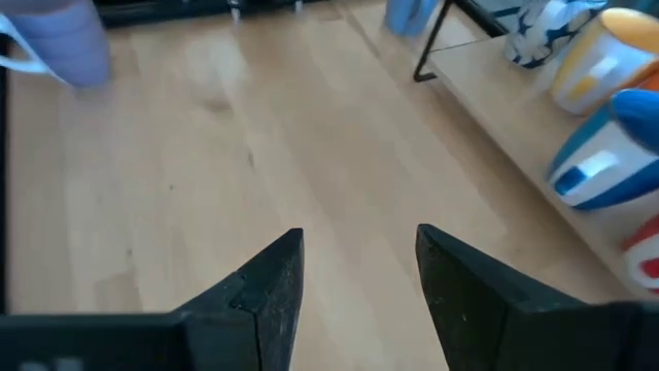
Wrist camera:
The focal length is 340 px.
In the photo, does the blue mug @ <604, 165> lie right or left of the pale purple mug @ <58, 31>?
Answer: Right
I need the gripper to get away from the pale purple mug @ <58, 31>. In the image, should it go down or up?
Answer: Down
The direction from the pale purple mug @ <58, 31> to the blue mug @ <604, 165> in the image: down or up?
Answer: Down
